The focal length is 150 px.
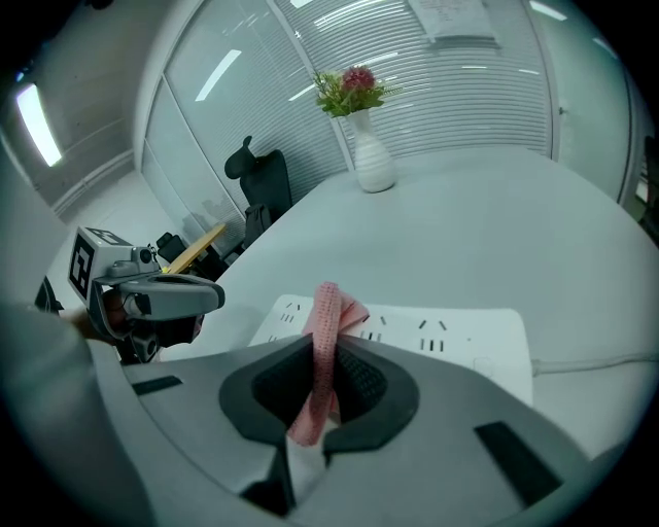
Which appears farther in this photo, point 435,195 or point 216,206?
point 216,206

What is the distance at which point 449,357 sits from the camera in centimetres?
7.3

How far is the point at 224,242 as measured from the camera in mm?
1890

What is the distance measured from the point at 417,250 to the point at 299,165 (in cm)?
94.2

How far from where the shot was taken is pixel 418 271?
163 mm

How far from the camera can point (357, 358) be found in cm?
7.1

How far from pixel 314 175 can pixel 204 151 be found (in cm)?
109.1

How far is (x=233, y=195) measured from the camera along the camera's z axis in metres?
1.24

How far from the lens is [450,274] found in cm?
14.0

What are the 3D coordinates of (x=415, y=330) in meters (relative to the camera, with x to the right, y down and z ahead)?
(0.064, 0.051, 0.095)

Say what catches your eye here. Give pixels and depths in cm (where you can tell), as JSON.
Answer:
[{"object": "cloth", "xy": [326, 315], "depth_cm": 9.3}, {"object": "power strip", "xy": [463, 336]}]

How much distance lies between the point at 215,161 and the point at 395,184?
4.776 ft

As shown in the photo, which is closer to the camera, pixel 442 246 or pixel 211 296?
pixel 211 296

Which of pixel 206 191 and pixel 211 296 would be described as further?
pixel 206 191

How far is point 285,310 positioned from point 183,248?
3537 millimetres

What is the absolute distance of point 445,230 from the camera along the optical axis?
189 mm

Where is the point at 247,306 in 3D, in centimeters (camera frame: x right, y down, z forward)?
(-13.1, 7.9, 24.0)

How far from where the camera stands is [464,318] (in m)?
0.08
